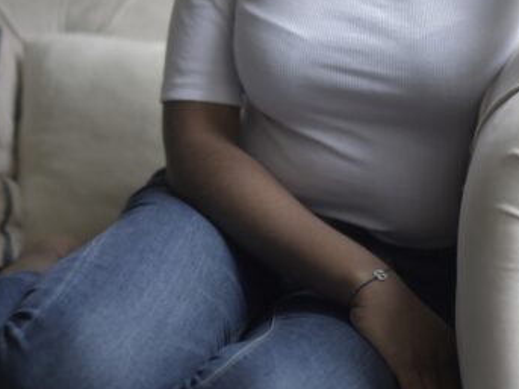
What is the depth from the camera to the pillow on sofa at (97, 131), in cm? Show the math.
Edges: (66, 32), (61, 253)
True size across the view ~ 18.6 cm
Size in pixels = sqrt((66 - 61)**2 + (253 - 32)**2) = 221 px
Focal length ~ 1550 px
Depth = focal length * true size / size in pixels = 1550 * 18.6 / 221 = 130.5 cm
